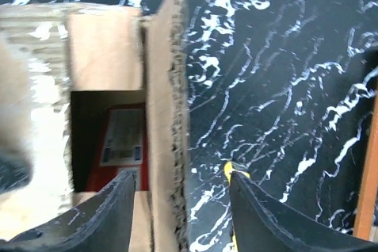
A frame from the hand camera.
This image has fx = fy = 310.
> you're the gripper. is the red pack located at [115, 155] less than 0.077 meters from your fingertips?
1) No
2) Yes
1) No
